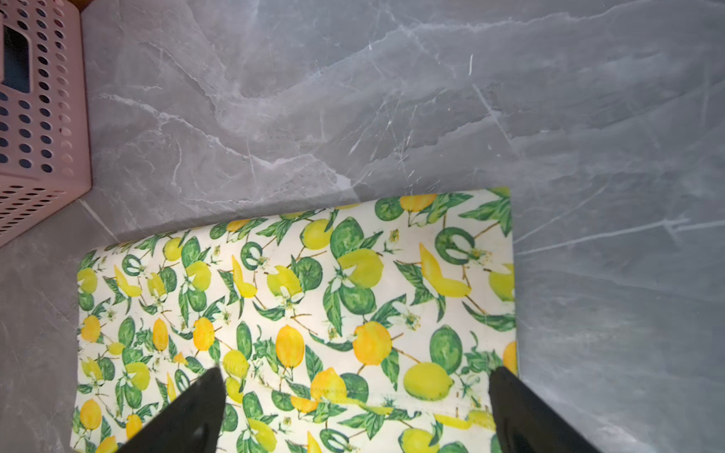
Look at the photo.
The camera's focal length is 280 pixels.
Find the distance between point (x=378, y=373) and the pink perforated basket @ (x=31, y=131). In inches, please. Straight line: 15.2 inches.
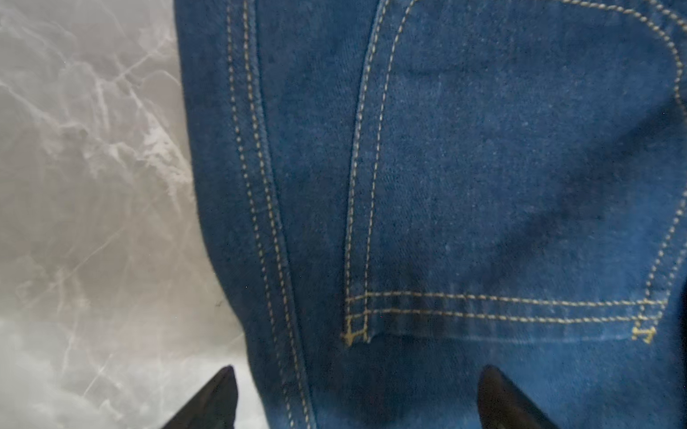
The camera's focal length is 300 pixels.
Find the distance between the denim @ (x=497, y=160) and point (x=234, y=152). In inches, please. Straight line: 3.8 inches.
